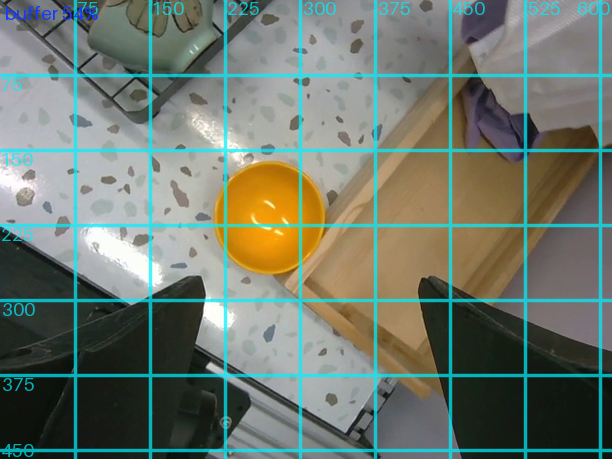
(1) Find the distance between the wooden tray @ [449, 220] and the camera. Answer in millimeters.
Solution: 500 mm
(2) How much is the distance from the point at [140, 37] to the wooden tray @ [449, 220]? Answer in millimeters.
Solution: 403 mm
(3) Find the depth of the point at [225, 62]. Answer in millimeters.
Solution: 400 mm
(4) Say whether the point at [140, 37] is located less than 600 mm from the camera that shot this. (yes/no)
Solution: Yes
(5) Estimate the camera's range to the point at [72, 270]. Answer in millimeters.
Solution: 373 mm
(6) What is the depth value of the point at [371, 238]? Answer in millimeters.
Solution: 466 mm
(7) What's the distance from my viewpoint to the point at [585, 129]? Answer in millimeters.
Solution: 535 mm
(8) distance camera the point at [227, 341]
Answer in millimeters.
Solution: 428 mm
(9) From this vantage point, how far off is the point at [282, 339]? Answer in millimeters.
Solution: 449 mm
